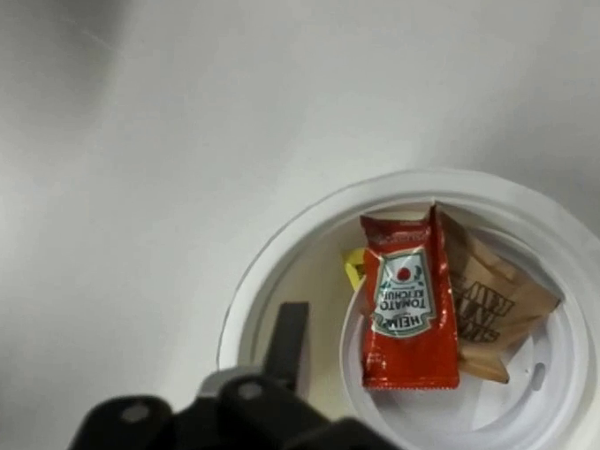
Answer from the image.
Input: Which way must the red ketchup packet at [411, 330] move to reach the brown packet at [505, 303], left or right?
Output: right
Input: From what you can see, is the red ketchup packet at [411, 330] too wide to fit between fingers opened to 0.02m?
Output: Yes
